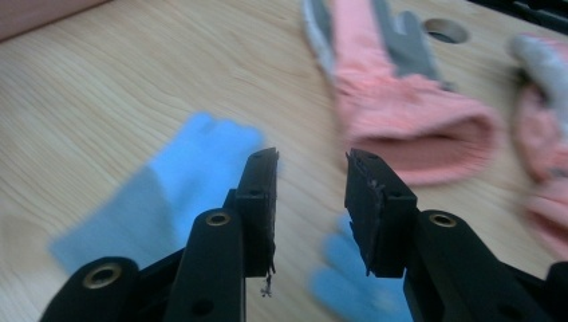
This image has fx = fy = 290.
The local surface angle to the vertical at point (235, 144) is 82 deg.
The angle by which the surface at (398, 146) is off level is 61 deg.
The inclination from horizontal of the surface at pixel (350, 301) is 10 deg.
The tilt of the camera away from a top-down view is 35 deg.
